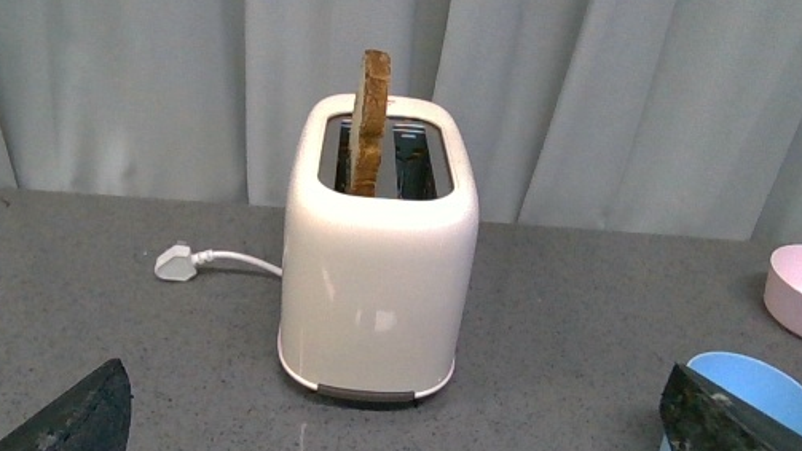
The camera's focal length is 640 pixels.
<question>How far would my fingertips travel in a straight line to get to the cup at pixel (750, 378)? Roughly is fine.</question>
<answer>42 cm</answer>
